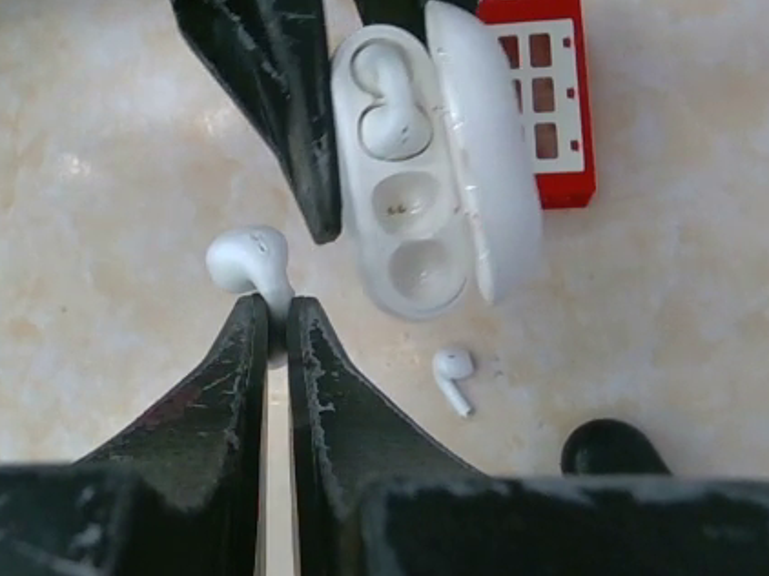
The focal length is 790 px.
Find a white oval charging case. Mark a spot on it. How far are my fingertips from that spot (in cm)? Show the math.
Where the fingertips would meet: at (283, 315), depth ≈ 14.9 cm
White oval charging case: at (441, 208), depth ≈ 16.6 cm
Ahead = object depth - fingertip depth = 16.6 - 14.9 = 1.7 cm
Right of the fingertips ≈ 3.3 cm
Down from the fingertips ≈ -2.0 cm
Straight-line distance = √(ahead² + right² + down²) = √(1.7² + 3.3² + (-2.0)²) = 4.2 cm
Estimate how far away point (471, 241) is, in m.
0.164
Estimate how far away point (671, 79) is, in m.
0.376
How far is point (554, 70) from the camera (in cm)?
35.4
